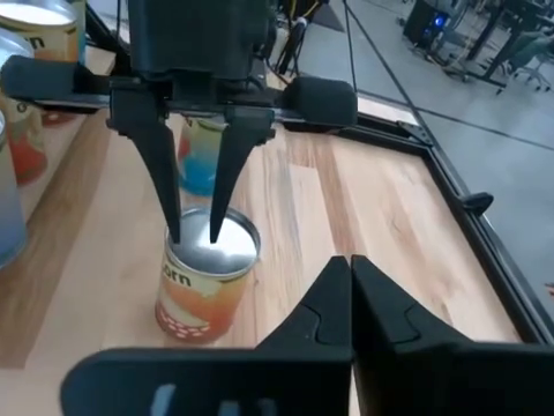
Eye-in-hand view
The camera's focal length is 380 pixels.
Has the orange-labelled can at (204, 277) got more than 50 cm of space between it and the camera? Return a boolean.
False
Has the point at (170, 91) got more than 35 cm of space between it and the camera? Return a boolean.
False
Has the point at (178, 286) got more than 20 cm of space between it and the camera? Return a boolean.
True
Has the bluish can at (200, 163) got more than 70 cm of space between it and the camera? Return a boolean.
False
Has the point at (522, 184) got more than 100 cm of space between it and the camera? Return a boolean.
True
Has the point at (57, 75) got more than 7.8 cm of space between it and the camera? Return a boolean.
True
